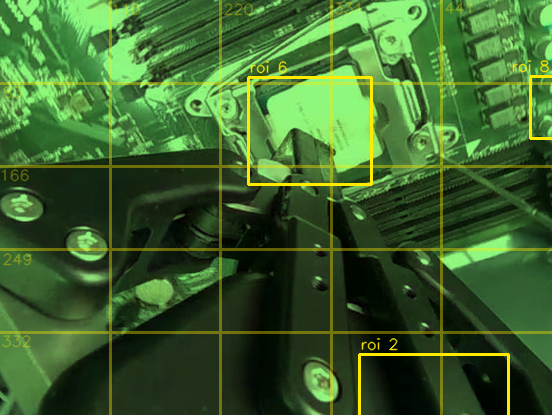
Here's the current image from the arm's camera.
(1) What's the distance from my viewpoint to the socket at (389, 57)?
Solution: 179mm
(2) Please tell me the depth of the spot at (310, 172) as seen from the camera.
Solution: 142mm
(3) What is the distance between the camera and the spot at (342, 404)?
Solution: 63mm
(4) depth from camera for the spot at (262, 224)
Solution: 114mm
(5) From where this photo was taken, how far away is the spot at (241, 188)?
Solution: 111mm
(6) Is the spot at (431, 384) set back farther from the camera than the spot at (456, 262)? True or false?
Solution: false
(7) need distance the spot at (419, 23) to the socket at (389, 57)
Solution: 17mm
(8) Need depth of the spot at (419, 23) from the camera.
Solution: 174mm
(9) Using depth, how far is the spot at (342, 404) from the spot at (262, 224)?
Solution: 57mm
